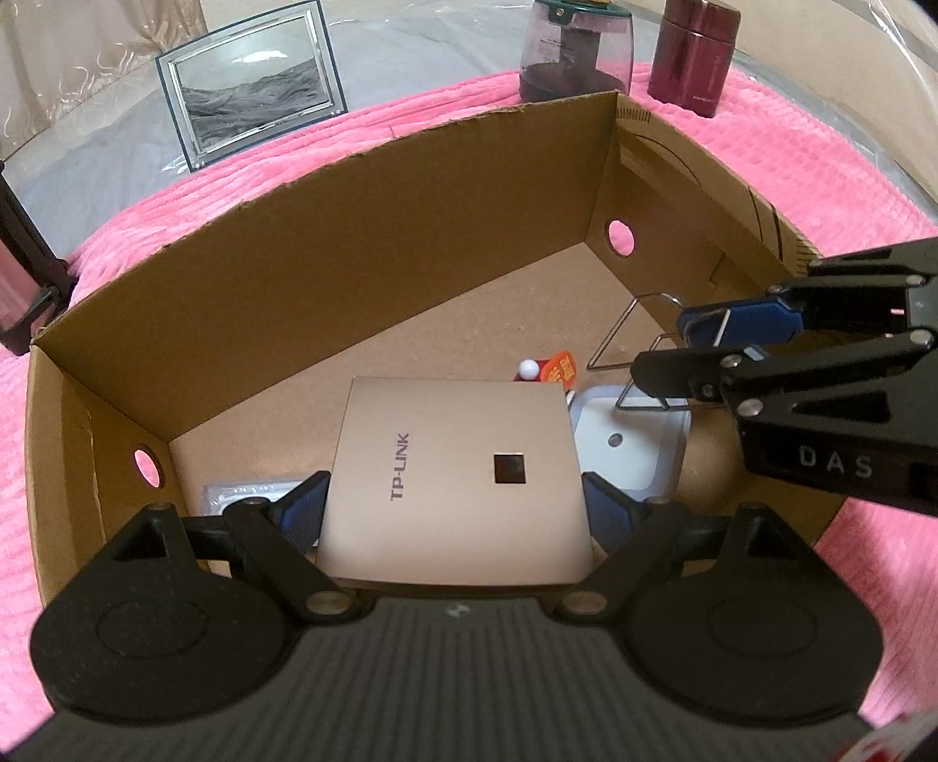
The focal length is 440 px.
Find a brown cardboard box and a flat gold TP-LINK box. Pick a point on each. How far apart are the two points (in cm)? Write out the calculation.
Brown cardboard box: pixel (364, 235), depth ≈ 20.2 cm
Flat gold TP-LINK box: pixel (458, 487), depth ≈ 13.8 cm
Gap across the image ≈ 11.3 cm
Depth gap = 20.2 - 13.8 = 6.4 cm
Straight-line distance = √(gap across the image² + depth gap²) = √(11.3² + 6.4²) = 13.0 cm
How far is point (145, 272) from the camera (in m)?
0.15
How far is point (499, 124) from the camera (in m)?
0.18
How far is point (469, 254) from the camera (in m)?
0.26
